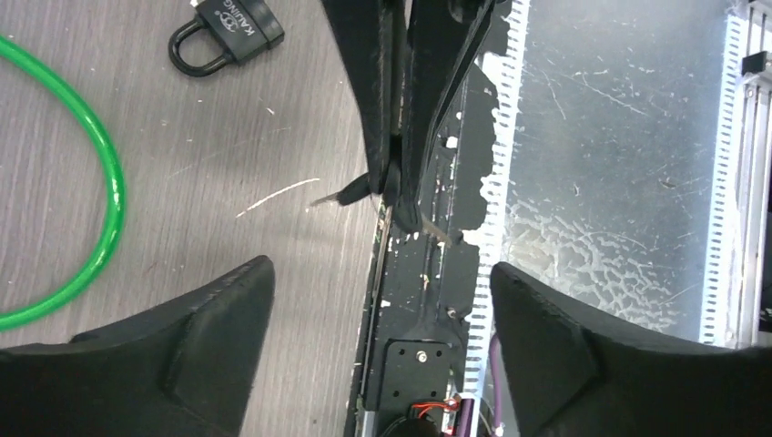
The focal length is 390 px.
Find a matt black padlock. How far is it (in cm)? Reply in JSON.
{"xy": [239, 22], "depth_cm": 31.5}
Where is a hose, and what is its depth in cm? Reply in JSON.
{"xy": [17, 318], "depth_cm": 27.8}
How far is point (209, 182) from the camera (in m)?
0.330
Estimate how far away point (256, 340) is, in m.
0.129
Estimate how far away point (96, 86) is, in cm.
30.4
